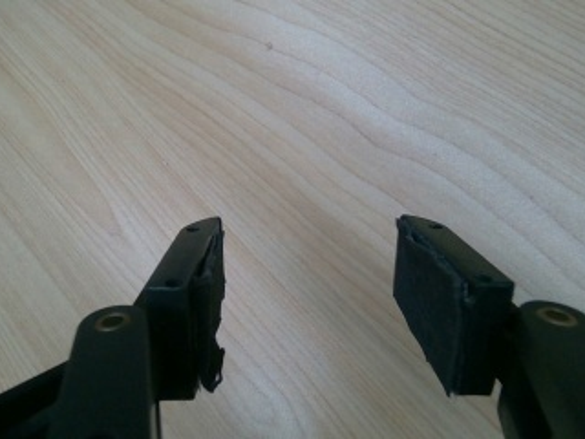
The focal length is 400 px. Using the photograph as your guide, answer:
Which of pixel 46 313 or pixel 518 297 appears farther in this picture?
pixel 46 313

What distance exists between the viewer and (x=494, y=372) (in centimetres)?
7.4

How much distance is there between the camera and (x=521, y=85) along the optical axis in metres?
0.164

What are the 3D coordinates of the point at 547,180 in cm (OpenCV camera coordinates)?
(9.8, -1.5, 15.6)

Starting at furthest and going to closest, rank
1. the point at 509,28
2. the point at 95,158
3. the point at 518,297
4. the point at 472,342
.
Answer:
the point at 95,158
the point at 509,28
the point at 518,297
the point at 472,342

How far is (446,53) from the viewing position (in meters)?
0.172

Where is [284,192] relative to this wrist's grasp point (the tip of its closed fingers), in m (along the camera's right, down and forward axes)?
(-0.008, -0.018, 0.059)

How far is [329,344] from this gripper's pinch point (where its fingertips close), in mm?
62

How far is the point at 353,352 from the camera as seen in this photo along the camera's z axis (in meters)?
0.154

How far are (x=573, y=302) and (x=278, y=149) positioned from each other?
127 millimetres

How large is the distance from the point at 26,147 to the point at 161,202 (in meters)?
0.086

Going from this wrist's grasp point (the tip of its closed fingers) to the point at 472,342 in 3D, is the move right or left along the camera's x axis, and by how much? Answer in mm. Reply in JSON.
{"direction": "right", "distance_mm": 28}

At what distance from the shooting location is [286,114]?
0.587ft

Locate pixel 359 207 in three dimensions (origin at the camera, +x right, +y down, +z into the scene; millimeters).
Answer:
(27, -5, 165)

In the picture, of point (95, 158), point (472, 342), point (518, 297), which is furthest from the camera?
point (95, 158)

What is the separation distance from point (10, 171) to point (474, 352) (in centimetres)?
22.4

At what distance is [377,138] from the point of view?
170mm

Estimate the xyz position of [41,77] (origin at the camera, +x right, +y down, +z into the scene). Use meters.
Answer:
(-0.136, -0.077, 0.208)

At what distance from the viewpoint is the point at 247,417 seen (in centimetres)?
15.6

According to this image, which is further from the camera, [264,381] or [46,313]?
[46,313]

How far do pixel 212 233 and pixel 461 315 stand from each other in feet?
0.183

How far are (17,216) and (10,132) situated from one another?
4.8 cm

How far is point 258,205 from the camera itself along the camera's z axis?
17.2cm

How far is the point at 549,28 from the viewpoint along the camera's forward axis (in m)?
0.167

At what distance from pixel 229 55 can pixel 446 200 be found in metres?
0.120

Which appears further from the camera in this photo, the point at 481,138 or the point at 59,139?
the point at 59,139

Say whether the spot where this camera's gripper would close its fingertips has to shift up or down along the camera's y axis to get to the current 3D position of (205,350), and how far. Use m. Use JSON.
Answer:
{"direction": "down", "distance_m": 0.019}
